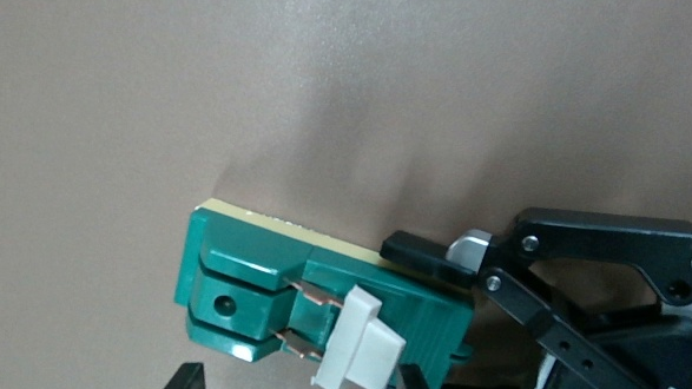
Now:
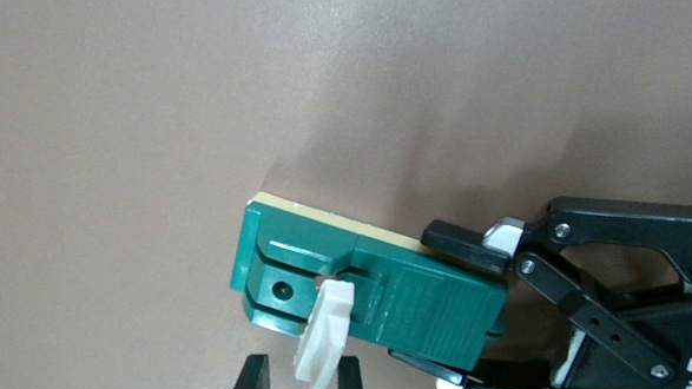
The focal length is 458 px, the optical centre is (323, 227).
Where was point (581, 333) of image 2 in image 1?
[551, 357]
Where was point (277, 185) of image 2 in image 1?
[229, 191]
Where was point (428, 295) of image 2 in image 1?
[387, 313]
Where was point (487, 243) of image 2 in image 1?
[451, 257]
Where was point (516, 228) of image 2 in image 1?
[483, 240]
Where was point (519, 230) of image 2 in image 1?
[485, 243]
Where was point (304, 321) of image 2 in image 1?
[247, 339]
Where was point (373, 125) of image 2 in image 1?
[331, 128]
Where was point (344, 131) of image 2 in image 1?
[301, 134]
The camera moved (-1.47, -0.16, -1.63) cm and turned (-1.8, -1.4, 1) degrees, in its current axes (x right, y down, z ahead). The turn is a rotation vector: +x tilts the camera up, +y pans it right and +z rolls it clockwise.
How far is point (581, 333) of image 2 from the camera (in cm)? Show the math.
Same point in image 1: (551, 357)
Lens distortion: small
Without the rotation = (551, 357) rotated by (1.8, 1.4, -1) degrees = (565, 339)
Shift in x = 565 - 581 = -16 px
Pixels from centre = 565 - 323 = 242 px
Depth = (focal length * move right - pixels from centre * move ahead) / shift = (458 * (-1.47) - 242 * (-1.63)) / (-16) = (-673.26 - (-394.46)) / (-16) = -278.8 / (-16) = 17.4 cm
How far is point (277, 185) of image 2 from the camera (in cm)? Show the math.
Same point in image 1: (229, 191)
Lens distortion: small
Without the rotation = (229, 191) rotated by (1.8, 1.4, -1) degrees = (240, 178)
Shift in x = 240 - 277 = -37 px
Pixels from centre = 240 - 323 = -83 px
Depth = (focal length * move right - pixels from centre * move ahead) / shift = (458 * (-1.47) - (-83) * (-1.63)) / (-37) = (-673.26 - 135.29) / (-37) = -808.55 / (-37) = 21.9 cm
